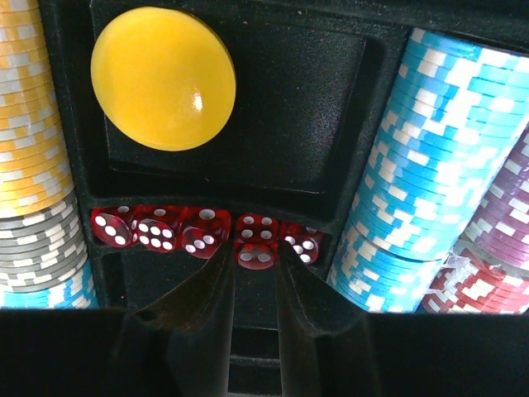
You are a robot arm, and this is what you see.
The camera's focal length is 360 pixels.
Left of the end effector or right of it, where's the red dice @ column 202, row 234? left
